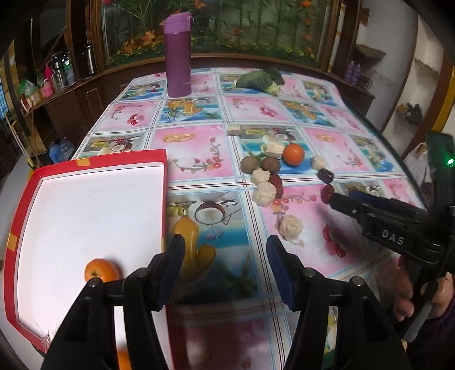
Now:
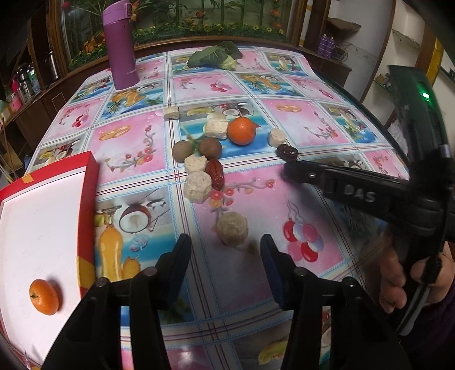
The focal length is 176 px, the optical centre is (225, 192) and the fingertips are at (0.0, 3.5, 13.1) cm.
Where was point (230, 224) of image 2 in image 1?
[291, 223]
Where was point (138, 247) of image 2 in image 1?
[214, 236]
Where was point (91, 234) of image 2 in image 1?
[166, 222]
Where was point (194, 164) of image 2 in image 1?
[261, 176]
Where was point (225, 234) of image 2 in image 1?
[288, 230]
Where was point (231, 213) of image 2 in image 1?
[290, 215]
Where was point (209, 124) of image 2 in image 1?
[270, 146]
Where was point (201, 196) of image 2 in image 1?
[268, 201]
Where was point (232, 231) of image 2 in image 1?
[293, 228]
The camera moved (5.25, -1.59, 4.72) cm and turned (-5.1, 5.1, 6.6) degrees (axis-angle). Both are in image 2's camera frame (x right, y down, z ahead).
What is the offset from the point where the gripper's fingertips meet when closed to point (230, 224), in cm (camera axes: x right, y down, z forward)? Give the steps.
Same point in image 1: (291, 223)
Lens distortion: too large to triangulate
Depth by eye ≈ 13.6 cm
Right of the camera = (x - centre x) × depth / focal length = (230 - 225) × 13.6 / 176 = 0.4 cm
Down from the camera = (y - centre y) × depth / focal length = (224 - 192) × 13.6 / 176 = 2.5 cm
From the fingertips = (right, down, depth) - fingertips = (0.4, 2.5, 13.6) - (0.0, 3.5, 13.1) = (0.4, -1.0, 0.5) cm
If I closed now, would that point be between the fingertips? maybe
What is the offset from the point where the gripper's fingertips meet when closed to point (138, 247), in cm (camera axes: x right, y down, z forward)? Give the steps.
Same point in image 1: (214, 236)
Lens distortion: too large to triangulate
Depth by eye ≈ 13.4 cm
Right of the camera ≈ -7.6 cm
Down from the camera ≈ 4.8 cm
From the fingertips = (right, down, depth) - fingertips = (-7.6, 4.8, 13.4) - (0.0, 3.5, 13.1) = (-7.6, 1.3, 0.3) cm
If I closed now, would that point be between the fingertips? no
